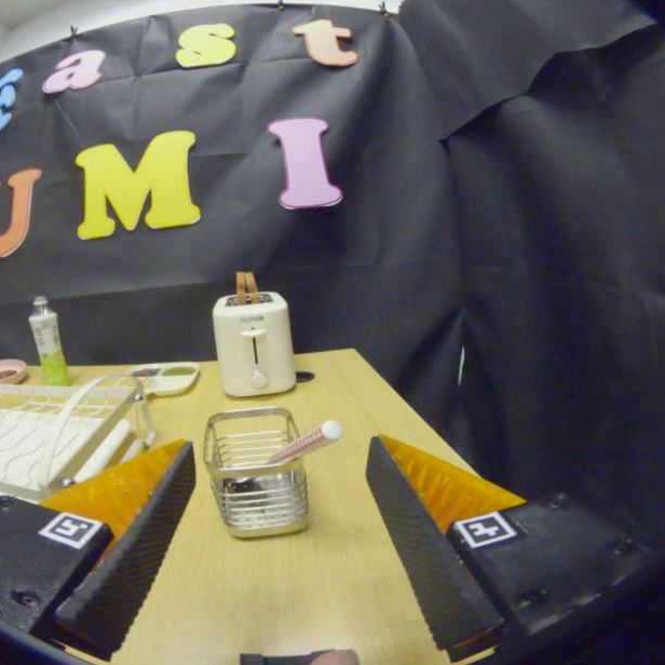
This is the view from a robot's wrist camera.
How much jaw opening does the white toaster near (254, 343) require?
11.4 cm
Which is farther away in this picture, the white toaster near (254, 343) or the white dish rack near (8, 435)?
the white toaster
